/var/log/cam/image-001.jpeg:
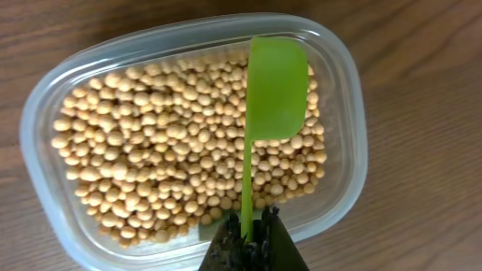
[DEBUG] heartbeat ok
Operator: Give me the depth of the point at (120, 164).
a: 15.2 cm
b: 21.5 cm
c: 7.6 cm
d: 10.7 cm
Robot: a
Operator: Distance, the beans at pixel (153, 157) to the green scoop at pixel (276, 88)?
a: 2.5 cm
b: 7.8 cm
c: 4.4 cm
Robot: b
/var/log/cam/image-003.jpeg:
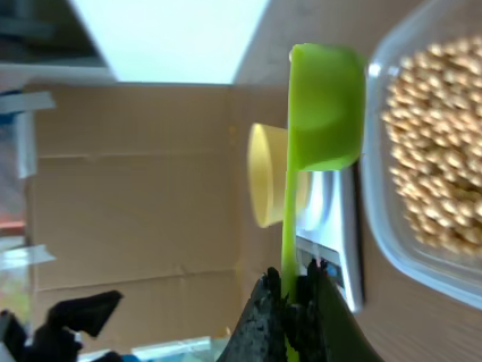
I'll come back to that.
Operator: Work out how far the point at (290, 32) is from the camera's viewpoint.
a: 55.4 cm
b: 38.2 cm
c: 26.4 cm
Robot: a
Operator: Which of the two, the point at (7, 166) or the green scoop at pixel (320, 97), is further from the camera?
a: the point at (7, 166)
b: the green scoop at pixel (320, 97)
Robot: a
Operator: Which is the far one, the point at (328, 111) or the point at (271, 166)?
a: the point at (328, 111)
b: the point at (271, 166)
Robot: b
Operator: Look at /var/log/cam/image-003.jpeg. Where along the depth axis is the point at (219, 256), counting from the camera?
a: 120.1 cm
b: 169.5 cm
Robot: a
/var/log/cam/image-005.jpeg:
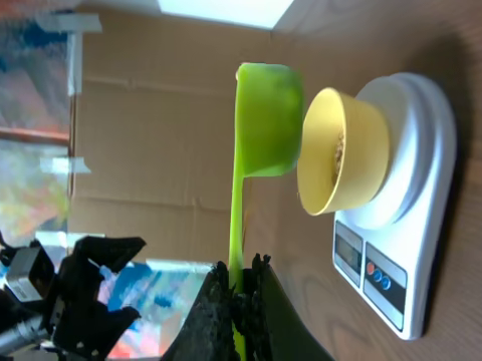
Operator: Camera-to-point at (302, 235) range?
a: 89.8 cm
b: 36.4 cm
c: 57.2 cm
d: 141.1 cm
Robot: c
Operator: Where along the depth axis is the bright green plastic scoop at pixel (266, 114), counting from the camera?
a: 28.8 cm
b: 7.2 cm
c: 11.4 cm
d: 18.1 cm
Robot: c
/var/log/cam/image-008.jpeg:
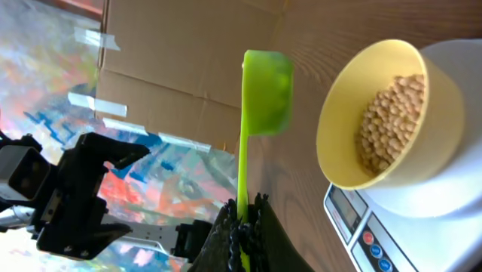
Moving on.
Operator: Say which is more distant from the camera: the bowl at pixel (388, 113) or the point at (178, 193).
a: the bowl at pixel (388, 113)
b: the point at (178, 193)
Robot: b
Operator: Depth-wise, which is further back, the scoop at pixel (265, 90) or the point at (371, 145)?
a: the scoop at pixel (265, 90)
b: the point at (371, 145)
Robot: b
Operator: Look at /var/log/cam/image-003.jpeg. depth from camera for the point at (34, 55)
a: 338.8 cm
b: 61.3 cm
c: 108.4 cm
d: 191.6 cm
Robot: c
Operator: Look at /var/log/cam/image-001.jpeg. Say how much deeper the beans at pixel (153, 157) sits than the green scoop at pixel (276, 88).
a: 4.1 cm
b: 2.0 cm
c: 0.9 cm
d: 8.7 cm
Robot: a
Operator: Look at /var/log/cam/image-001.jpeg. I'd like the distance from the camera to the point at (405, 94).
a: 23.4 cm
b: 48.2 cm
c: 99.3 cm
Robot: a
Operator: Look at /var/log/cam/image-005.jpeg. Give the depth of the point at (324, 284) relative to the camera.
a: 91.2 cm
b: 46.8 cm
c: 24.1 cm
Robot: b
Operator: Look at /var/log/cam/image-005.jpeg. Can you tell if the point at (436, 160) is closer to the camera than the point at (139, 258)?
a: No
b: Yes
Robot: b
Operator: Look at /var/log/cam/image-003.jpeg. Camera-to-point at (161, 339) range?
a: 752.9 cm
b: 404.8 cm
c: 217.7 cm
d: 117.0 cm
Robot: d
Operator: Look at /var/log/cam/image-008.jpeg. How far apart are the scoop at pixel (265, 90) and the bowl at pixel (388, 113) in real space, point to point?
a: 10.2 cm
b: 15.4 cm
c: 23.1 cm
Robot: b
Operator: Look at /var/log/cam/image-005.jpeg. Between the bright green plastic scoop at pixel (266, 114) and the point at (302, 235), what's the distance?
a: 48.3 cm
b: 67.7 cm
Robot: a
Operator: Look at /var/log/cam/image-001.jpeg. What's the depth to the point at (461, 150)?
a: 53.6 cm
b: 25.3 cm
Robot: b
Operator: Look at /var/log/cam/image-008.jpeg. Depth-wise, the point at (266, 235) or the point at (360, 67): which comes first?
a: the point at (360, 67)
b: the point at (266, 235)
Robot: b
